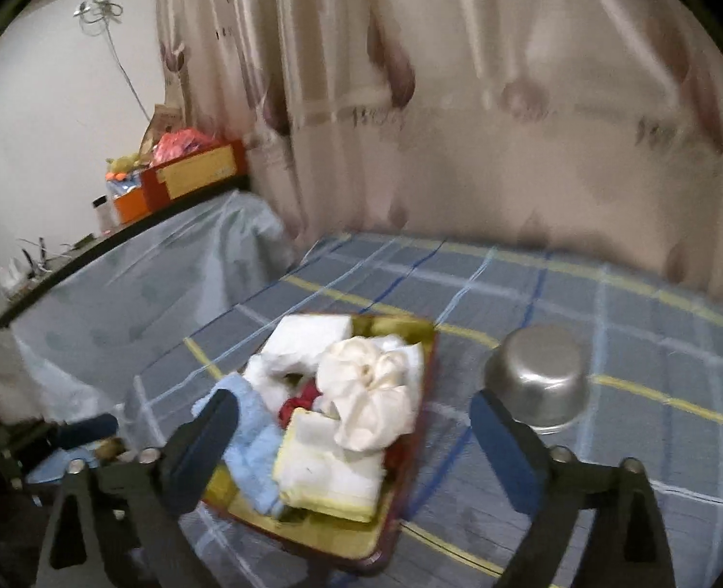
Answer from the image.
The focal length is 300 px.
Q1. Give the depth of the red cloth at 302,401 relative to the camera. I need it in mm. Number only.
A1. 234

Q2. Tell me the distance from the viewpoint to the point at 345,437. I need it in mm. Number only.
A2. 165

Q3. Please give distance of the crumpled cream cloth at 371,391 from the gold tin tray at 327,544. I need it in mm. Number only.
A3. 124

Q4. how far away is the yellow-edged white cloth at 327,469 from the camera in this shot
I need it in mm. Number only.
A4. 172

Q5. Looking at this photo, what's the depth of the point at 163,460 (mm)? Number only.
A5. 62

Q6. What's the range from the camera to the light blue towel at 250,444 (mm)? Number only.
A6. 200

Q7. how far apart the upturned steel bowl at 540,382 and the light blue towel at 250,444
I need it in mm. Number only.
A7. 246

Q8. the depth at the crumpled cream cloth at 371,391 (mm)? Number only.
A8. 194

